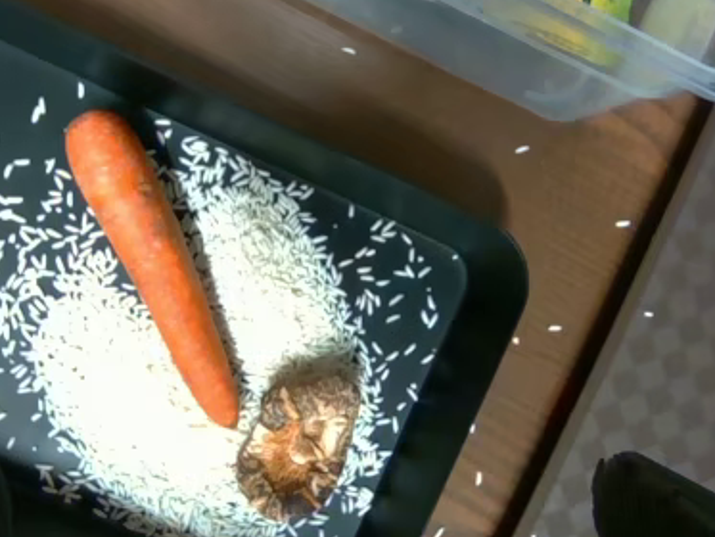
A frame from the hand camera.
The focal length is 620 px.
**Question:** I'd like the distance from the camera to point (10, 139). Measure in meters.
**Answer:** 0.24 meters.

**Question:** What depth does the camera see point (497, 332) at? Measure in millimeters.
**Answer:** 256 millimeters.

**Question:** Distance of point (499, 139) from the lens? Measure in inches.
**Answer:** 11 inches.

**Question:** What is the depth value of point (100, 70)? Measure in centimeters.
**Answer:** 24 centimeters.

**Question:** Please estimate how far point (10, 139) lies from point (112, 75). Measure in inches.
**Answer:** 2 inches.

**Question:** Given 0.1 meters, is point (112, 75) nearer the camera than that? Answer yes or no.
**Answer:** No.

